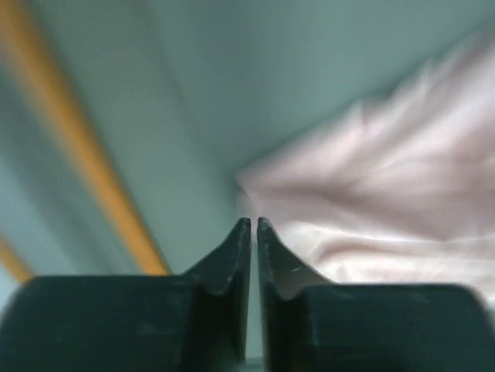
**For alignment with the pink cloth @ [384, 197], is a left correction of the hand required? Write 1 for yes and 0 for no.**
0

**How far in the gripper's pointing direction does the pink cloth lie beyond the fingertips? Round it. Don't use digits.**
Eight centimetres.

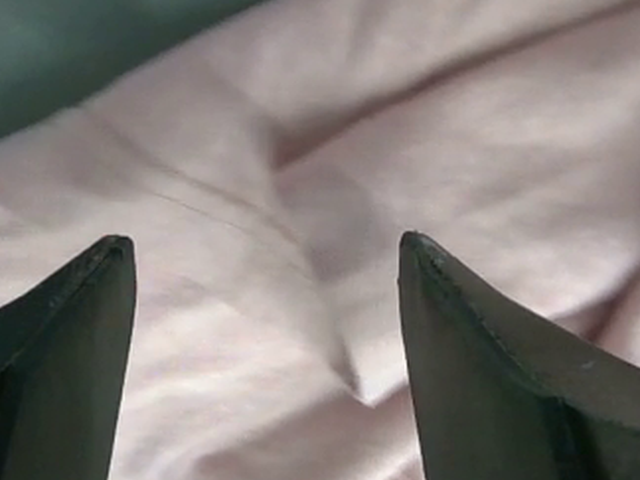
**For alignment with the pink cloth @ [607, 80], is a left correction of the hand required? Write 1 for yes and 0 for no.**
0

**How far in the gripper's pointing direction does the pink cloth lie beyond the fingertips? Round it. Don't use digits.**
Three centimetres.

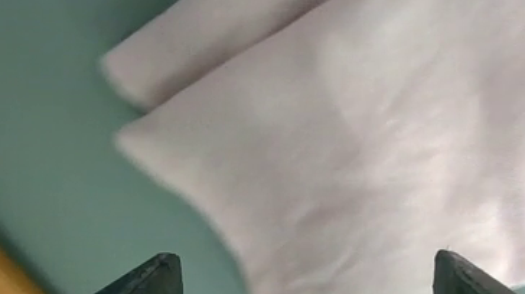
**For alignment with the cloth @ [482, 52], is a left correction of the hand required? Write 1 for yes and 0 for no.**
0

**How far in the gripper's pointing direction does the cloth lie beyond the fingertips? Round it. Don't use digits.**
Six centimetres.

